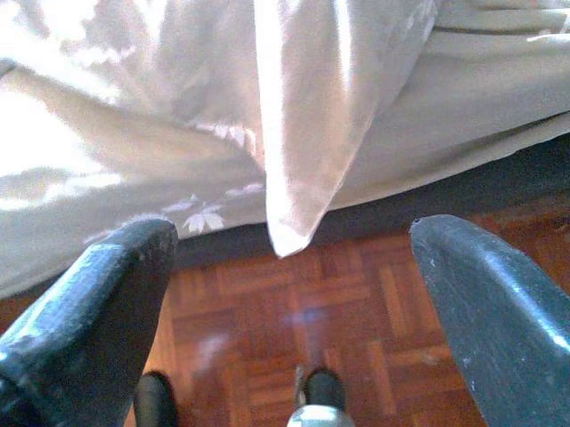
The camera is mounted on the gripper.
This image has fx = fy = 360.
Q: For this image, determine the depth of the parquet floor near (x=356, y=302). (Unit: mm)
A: about 691 millimetres
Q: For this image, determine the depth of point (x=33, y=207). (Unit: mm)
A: about 321 millimetres
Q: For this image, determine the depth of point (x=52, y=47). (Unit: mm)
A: about 241 millimetres
